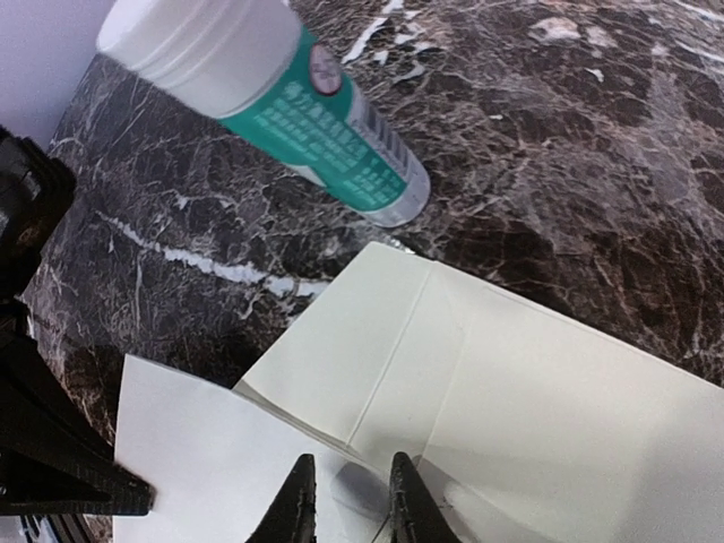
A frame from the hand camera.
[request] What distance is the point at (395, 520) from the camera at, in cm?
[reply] Around 8.1 cm.
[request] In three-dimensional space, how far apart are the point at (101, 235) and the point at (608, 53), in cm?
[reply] 27.0 cm
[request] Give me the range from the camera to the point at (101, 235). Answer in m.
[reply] Roughly 0.209 m from the viewpoint.
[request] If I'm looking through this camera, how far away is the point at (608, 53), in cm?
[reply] Close to 8.8 cm.
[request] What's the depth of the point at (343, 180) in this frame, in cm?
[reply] Roughly 8.3 cm.
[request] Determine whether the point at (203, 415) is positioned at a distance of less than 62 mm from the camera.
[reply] no
